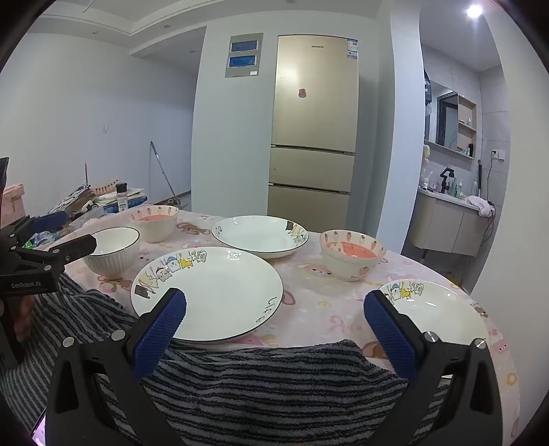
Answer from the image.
Question: In this image, which is closer: point 368,223 or point 194,183?
Answer: Point 368,223

Question: Compute the norm of the vector from point 368,223 to point 323,69.
Answer: 1.20 meters

Question: I wonder if point 258,65 is further away from the camera than point 323,69. (yes/no)
Answer: Yes

